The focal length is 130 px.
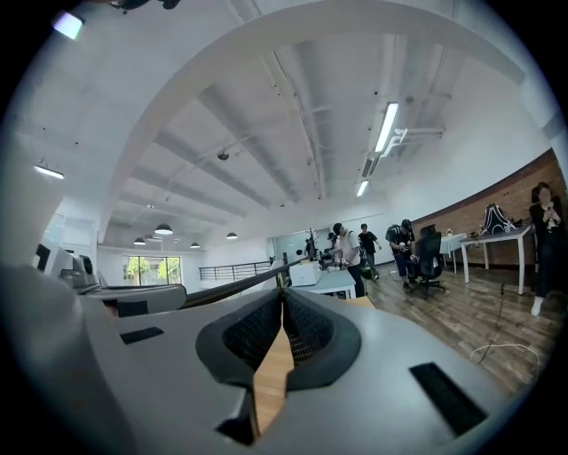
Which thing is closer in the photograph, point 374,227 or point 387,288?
point 387,288

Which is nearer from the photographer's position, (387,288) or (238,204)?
(387,288)

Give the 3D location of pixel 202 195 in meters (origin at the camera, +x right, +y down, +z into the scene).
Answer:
(-2.995, -1.065, 4.428)

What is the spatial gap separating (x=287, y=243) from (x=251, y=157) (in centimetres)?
420.3

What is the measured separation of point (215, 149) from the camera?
2635 millimetres

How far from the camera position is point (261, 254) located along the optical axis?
6.13m

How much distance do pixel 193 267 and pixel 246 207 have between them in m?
4.60

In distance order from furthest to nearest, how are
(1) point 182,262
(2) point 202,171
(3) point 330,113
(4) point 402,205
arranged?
(1) point 182,262 → (4) point 402,205 → (2) point 202,171 → (3) point 330,113

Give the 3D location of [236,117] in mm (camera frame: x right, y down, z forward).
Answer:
(-858, -1933, 1957)

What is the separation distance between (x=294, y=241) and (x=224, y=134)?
4.95 meters

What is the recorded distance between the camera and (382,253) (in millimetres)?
4639

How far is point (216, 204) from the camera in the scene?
4.98m

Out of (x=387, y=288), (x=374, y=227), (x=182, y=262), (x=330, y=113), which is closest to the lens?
(x=330, y=113)

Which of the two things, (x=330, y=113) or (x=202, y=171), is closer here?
(x=330, y=113)

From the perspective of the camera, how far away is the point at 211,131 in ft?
7.06

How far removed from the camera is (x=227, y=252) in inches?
258.59

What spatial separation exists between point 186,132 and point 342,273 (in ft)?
12.49

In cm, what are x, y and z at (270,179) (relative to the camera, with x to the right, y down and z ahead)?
(-42.9, -138.9, 400.1)

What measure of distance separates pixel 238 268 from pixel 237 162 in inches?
195.91

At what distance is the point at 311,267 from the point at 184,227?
7.07 meters

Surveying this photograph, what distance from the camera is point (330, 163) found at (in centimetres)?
351.0

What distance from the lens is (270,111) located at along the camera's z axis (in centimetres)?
194.3

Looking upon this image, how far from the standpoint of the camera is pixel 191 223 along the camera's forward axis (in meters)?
6.05
